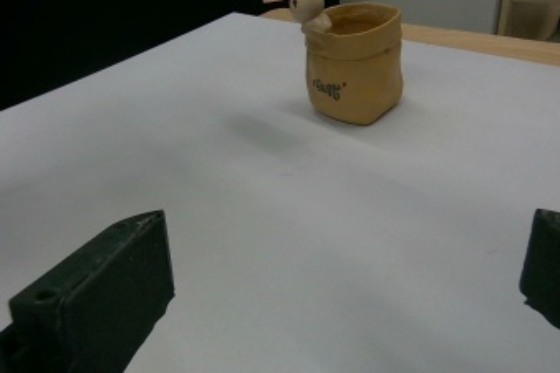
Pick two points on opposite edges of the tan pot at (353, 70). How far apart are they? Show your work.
True size ≈ 7.4 cm
Edge pixels: (307, 62), (400, 62)
Size in the image = 400 - 307 = 93 px
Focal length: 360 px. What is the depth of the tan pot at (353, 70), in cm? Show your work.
Depth = focal length · true size / size in the image = 360 · 7.4 / 93 = 28.6 cm
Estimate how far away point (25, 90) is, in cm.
70.8
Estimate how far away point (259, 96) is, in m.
0.38
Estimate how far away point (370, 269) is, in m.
0.20
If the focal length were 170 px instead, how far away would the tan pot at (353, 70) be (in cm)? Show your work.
Depth = focal length · true size / size in the image = 170 · 7.4 / 93 = 13.5 cm
